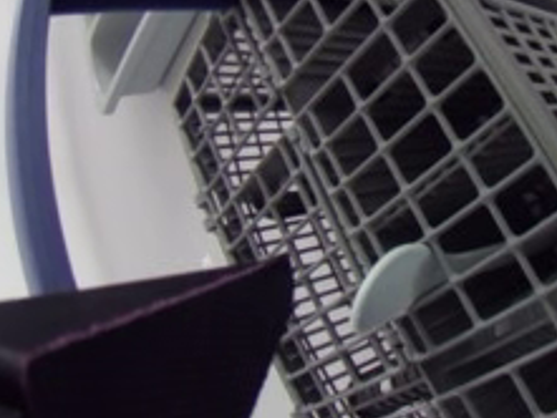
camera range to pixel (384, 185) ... 0.174 metres.
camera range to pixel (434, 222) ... 0.155 metres.
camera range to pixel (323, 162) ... 0.183 metres.
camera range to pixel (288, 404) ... 0.445 metres.
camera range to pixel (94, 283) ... 0.733 metres.
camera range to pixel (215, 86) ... 0.234 metres.
